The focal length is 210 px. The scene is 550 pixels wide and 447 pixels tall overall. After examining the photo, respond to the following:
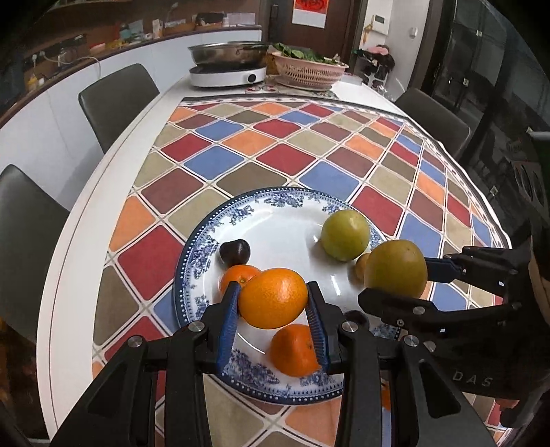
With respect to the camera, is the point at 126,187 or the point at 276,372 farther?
the point at 126,187

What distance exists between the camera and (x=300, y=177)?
0.28 meters

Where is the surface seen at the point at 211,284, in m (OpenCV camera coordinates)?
(-0.054, 0.045, 0.178)

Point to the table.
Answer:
(74, 248)

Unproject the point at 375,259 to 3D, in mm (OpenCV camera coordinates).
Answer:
(68, 17, 128)

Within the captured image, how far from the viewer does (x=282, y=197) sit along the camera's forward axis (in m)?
0.24

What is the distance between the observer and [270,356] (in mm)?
133

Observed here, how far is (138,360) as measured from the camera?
0.174 feet

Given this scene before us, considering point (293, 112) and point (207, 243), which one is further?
point (293, 112)

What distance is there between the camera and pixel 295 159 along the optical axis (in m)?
0.31

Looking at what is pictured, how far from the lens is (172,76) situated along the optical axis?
1208 millimetres

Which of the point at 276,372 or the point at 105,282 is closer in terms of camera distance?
the point at 276,372

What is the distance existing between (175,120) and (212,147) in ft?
0.56

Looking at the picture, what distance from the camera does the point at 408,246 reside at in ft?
0.39

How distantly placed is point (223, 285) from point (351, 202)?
195mm

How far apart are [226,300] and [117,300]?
0.502 ft

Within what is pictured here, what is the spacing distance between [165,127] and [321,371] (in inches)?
18.75

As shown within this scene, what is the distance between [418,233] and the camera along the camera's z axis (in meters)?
0.24
